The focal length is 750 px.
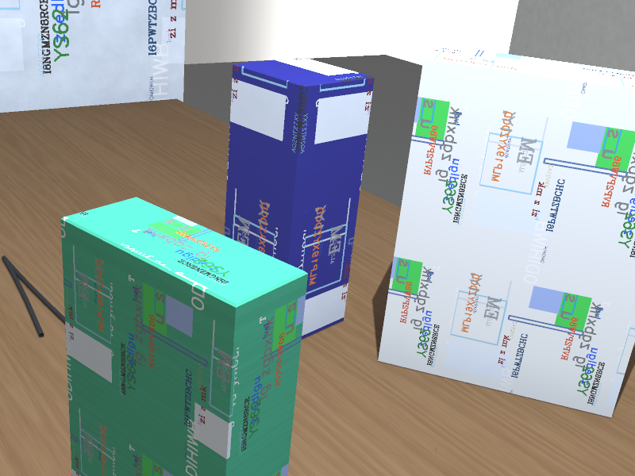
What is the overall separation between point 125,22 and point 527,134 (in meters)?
0.78

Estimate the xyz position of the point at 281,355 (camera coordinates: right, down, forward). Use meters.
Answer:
(-0.013, 0.041, 0.261)

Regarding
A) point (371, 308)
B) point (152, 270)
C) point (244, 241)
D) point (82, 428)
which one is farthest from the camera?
point (371, 308)

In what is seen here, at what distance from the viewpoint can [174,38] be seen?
1.12 meters

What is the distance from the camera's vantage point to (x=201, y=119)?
1.07m

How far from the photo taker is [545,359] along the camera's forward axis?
49.6cm

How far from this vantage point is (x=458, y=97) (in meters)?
0.45

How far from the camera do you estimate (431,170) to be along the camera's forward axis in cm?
47.2

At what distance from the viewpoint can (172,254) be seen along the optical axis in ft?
0.85

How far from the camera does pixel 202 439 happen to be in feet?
0.85

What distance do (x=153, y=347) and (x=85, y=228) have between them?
5.0 centimetres

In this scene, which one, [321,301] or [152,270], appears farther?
[321,301]

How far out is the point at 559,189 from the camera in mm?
453

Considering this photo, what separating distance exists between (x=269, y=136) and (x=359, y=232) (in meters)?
0.27

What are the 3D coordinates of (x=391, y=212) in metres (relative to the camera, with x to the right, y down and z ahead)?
(0.080, -0.028, 0.807)

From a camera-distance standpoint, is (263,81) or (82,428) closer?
(82,428)

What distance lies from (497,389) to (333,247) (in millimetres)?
150

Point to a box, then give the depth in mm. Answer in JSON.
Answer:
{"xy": [517, 229], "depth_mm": 469}
